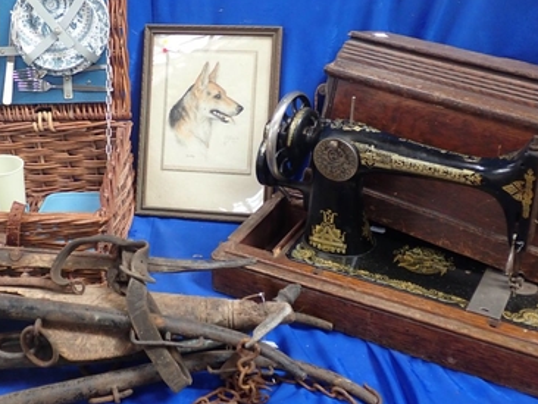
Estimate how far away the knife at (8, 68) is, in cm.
215.4
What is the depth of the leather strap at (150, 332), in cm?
144.3
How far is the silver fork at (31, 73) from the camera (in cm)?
215.6
